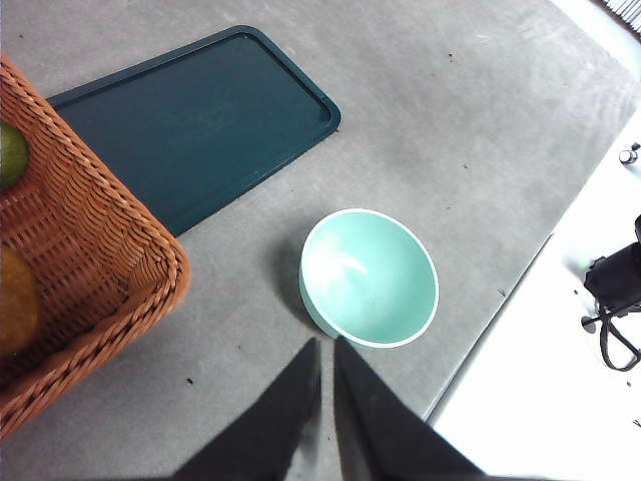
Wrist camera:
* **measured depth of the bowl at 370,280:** 42 cm.
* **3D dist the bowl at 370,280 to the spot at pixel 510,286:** 16 cm.
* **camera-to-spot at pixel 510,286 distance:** 48 cm.
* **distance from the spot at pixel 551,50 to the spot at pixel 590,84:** 9 cm.
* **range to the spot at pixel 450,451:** 7 cm.
